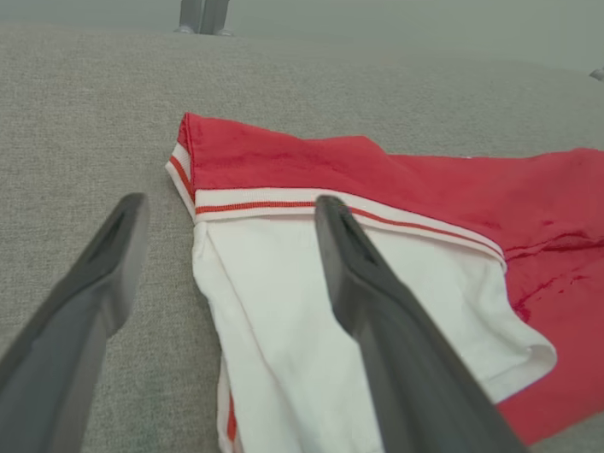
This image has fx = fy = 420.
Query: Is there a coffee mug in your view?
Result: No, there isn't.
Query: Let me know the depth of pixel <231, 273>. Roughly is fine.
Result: I'd estimate 19 cm.
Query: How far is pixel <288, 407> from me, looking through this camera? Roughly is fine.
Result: I'd estimate 15 cm.
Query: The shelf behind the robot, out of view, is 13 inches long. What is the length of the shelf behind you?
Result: The shelf behind me is 13 inches long.
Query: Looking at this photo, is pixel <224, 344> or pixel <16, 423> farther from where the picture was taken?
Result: Pixel <224, 344> is farther.
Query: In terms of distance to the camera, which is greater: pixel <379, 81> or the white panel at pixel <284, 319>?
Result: Pixel <379, 81> lies farther out.
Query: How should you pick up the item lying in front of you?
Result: Pinch a raised fold and lift gently.
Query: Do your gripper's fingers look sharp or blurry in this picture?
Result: They look blurry.
